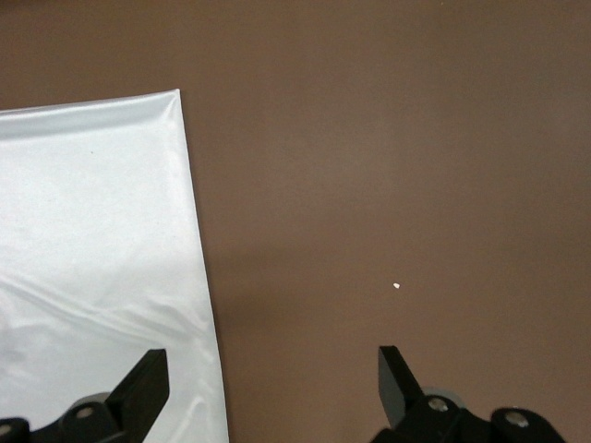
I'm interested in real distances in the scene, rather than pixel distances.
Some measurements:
the spot at [393, 60] to the spot at [129, 243] dist:
50.8 centimeters
depth to the spot at [76, 17]:
54.4 centimeters
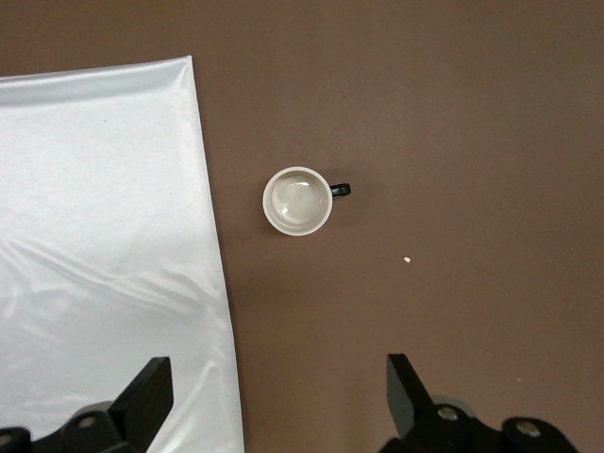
the spot at [87, 412] to the spot at [545, 105] dist:
68.1 centimeters
depth to the spot at [545, 105]:
56.5 centimeters
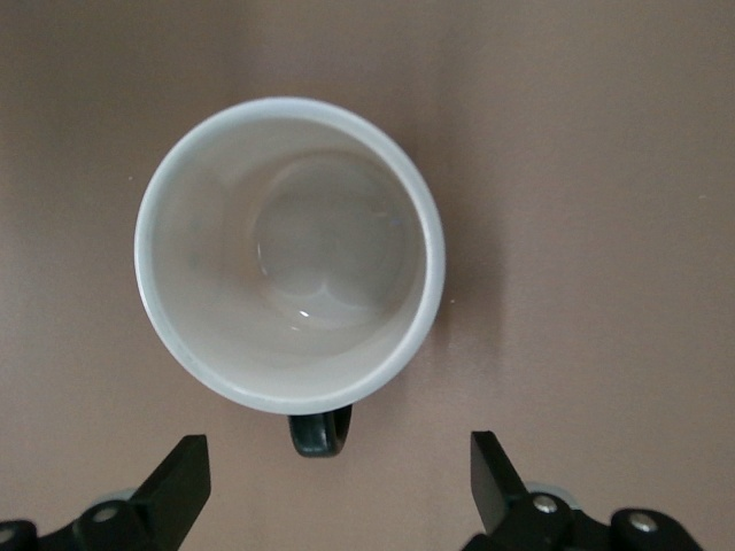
the spot at [365, 94] to the spot at [82, 285] dist:
17.7 centimeters
depth to the spot at [541, 411]:
22.1 centimeters
